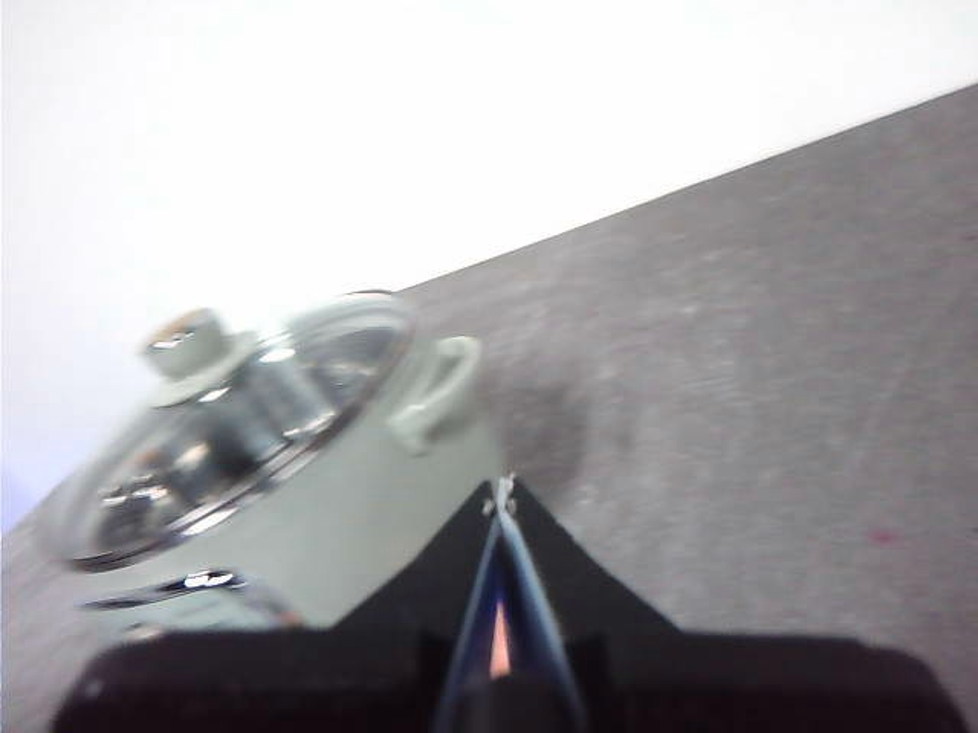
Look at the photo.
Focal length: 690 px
Q1. Scanning the gripper right-to-left across the camera view, does it line up with the lid near (231,411) before or after crossing where it is now?
A) before
B) after
A1. B) after

Q2. Measuring the lid near (231,411)'s sideways offset from the gripper along the camera's right-to-left axis, is it negative or positive?
A) positive
B) negative
A2. A) positive

